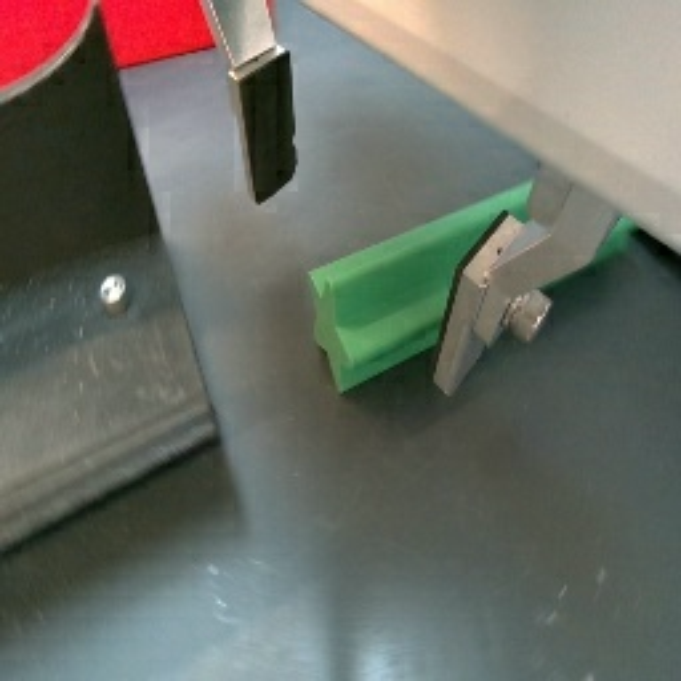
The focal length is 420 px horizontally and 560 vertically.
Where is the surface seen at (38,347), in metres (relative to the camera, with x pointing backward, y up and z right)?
(-0.149, -0.002, -0.106)

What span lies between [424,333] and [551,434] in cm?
5.3

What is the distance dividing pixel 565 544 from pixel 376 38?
0.400ft

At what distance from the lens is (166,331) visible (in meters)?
0.155

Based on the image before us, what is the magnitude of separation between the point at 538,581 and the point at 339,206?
143mm

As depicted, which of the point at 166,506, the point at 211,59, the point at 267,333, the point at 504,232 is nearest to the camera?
the point at 504,232

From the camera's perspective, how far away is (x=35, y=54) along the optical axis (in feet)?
0.787

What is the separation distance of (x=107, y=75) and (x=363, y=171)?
0.397 ft

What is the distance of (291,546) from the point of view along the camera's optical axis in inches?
4.94

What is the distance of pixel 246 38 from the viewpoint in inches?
5.51

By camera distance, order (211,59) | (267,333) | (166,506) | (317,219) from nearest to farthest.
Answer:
1. (166,506)
2. (267,333)
3. (317,219)
4. (211,59)

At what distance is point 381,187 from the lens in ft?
0.694

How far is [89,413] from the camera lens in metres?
0.137

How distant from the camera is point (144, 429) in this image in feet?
0.442

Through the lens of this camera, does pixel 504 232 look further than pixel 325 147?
No

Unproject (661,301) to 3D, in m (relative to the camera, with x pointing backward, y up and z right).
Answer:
(-0.179, 0.013, 0.143)

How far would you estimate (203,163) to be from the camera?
8.55 inches

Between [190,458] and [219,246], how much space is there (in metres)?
0.079

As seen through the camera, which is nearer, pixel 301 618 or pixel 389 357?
pixel 301 618

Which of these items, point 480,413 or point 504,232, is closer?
point 504,232

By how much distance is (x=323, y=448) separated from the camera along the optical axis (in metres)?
0.142

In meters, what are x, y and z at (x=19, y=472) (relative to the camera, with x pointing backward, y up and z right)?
(-0.126, -0.030, -0.096)
